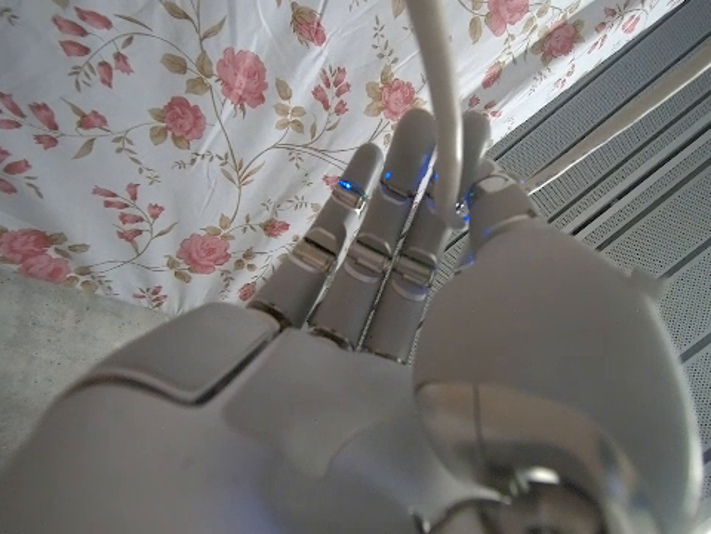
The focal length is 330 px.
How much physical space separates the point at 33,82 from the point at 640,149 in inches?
67.10

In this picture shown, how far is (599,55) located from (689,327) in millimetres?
882

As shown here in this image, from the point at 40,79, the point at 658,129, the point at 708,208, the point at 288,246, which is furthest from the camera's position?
the point at 658,129

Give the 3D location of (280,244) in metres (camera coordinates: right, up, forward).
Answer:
(-0.132, 0.037, 0.621)

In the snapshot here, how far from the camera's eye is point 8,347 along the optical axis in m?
0.56

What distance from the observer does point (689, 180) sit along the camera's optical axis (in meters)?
1.08

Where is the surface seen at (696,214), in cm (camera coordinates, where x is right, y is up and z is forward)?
(120.1, 17.3, 102.8)

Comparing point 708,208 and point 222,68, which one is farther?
point 708,208

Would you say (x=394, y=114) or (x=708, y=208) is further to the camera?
(x=708, y=208)

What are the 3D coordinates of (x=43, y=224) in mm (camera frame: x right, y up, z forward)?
(-396, 49, 478)

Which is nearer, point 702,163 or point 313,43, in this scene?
point 313,43

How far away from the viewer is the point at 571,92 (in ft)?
4.72

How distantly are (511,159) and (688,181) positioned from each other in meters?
0.64

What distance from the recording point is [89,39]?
0.37 m

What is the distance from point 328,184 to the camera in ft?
1.86

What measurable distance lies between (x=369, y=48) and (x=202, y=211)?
1.078 feet

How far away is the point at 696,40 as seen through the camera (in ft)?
4.17

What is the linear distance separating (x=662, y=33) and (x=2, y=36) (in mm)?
2132

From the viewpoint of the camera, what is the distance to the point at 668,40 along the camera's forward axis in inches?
52.41

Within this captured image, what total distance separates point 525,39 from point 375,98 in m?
0.27

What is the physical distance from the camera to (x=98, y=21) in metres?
0.36

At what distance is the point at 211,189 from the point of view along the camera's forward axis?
520 mm

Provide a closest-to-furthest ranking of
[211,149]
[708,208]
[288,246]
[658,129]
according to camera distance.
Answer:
[211,149] → [288,246] → [708,208] → [658,129]
